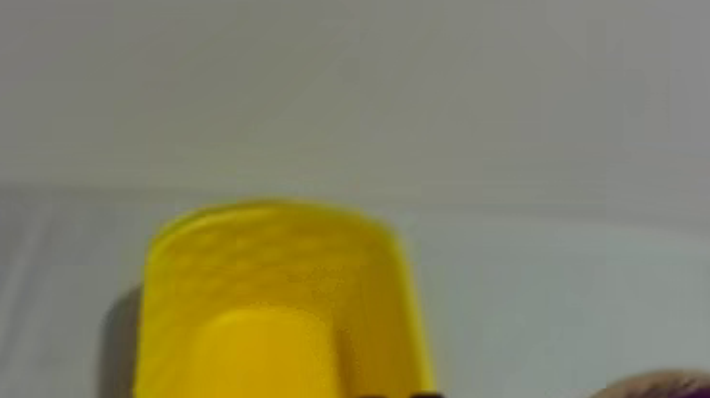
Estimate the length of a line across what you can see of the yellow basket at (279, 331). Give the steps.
Physical size ≈ 19.7 cm
Edges: (134, 389), (420, 329)
Apparent size = √((420 − 134)² + (389 − 329)²) = 292 px
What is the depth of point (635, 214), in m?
0.799
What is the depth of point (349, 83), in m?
0.671
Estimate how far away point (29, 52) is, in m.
0.612
